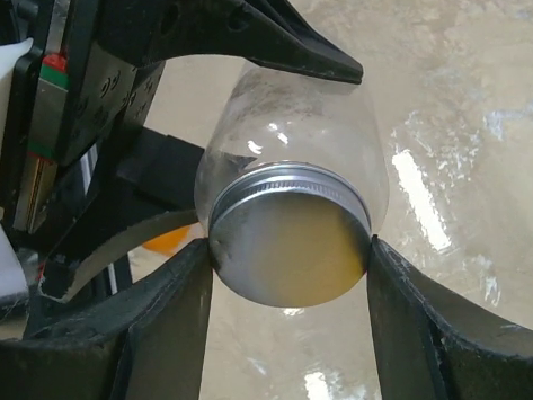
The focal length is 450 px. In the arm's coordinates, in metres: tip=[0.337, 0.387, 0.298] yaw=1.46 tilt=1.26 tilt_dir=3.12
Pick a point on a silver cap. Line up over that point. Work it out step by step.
Silver cap: at (290, 230)
Where the gripper would land: (291, 248)
Offset right in the image ~ 0.004 m
Offset up in the image ~ 0.001 m
Image right, in the arm's axes = (cos(yaw), sin(yaw)) = (cos(1.46), sin(1.46)) = (0.111, 0.994)
Image up, in the arm's axes = (-sin(yaw), cos(yaw)) = (-0.994, 0.111)
Move = offset right * image right + offset up * image up = 0.004 * (0.111, 0.994) + 0.001 * (-0.994, 0.111) = (-0.001, 0.004) m
Goal = tip + move = (0.337, 0.387) + (-0.001, 0.004) = (0.336, 0.391) m
Length of the move = sqrt((-0.001)**2 + 0.004**2) = 0.004 m
Already lined up (within 0.02 m)? 0.004 < 0.02, so yes
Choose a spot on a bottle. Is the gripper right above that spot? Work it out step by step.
Bottle: at (292, 193)
Where the gripper would land: (291, 248)
Offset right in the image ~ 0.008 m
Offset up in the image ~ 0.010 m
Image right, in the arm's axes = (cos(yaw), sin(yaw)) = (cos(1.46), sin(1.46)) = (0.111, 0.994)
Image up, in the arm's axes = (-sin(yaw), cos(yaw)) = (-0.994, 0.111)
Move = offset right * image right + offset up * image up = 0.008 * (0.111, 0.994) + 0.010 * (-0.994, 0.111) = (-0.009, 0.009) m
Goal = tip + move = (0.337, 0.387) + (-0.009, 0.009) = (0.328, 0.396) m
Length of the move = sqrt((-0.009)**2 + 0.009**2) = 0.013 m
Lined up (within 0.02 m)? 0.013 < 0.02, so yes
